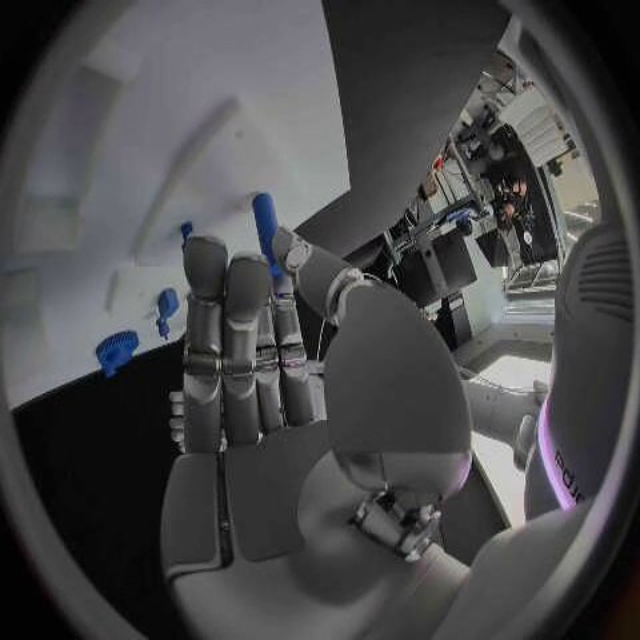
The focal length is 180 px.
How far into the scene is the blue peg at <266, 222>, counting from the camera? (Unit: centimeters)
12.2 centimeters.
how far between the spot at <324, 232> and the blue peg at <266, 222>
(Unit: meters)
0.199 meters.
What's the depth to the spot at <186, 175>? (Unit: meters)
0.071 meters.
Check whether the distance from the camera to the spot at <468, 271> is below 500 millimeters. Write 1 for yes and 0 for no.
0
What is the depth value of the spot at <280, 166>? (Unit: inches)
4.3 inches.
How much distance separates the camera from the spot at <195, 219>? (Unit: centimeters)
10.2 centimeters.
